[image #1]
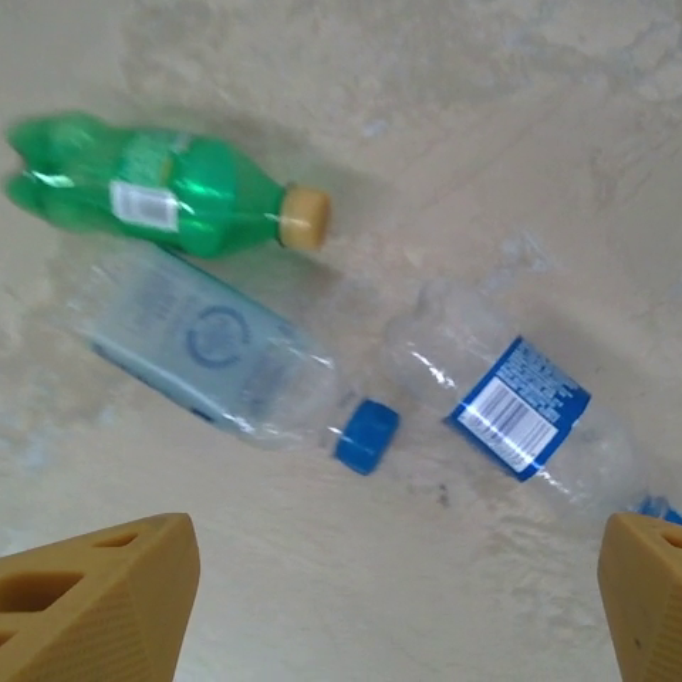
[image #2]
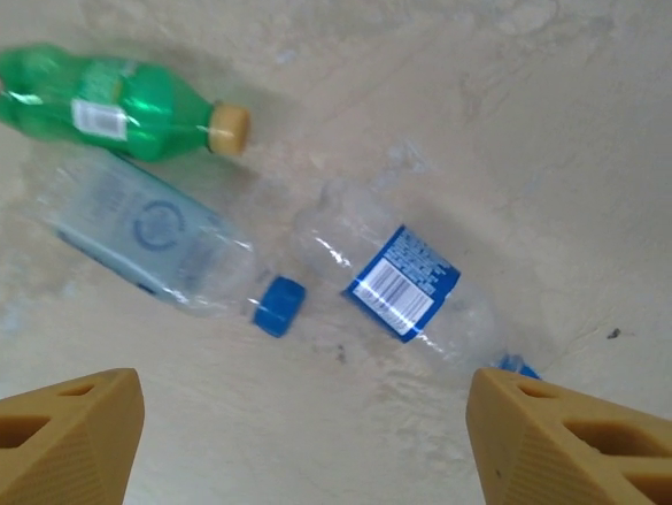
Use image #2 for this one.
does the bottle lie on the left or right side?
Left.
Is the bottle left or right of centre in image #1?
Left.
